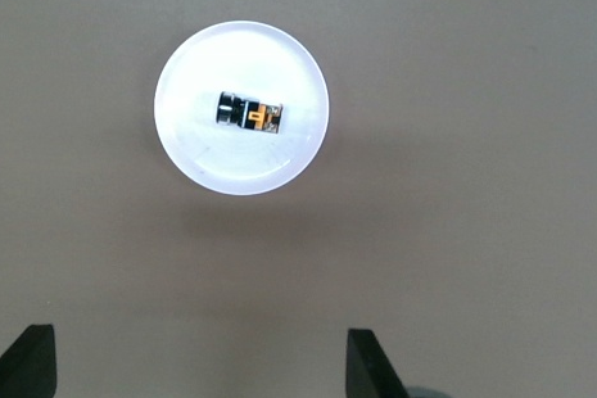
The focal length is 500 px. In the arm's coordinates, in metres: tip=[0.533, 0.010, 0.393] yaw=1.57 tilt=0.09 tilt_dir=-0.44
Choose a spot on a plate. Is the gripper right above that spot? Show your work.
Plate: at (243, 164)
Spot straight below the gripper: (238, 145)
Error right in the picture ≈ 0.005 m
Error up in the picture ≈ -0.021 m
Picture right, in the arm's axes = (cos(yaw), sin(yaw)) = (cos(1.57), sin(1.57)) = (0.001, 1.000)
Picture up, in the arm's axes = (-sin(yaw), cos(yaw)) = (-1.000, 0.001)
Move = error right × picture right + error up × picture up = 0.005 × (0.001, 1.000) + (-0.021) × (-1.000, 0.001) = (0.021, 0.005) m
Target = tip + move = (0.533, 0.010) + (0.021, 0.005) = (0.554, 0.015) m
Distance to move = √(0.021² + 0.005²) = 0.022 m
Lined up (within 0.02 m)? 0.022 ≥ 0.02, so no
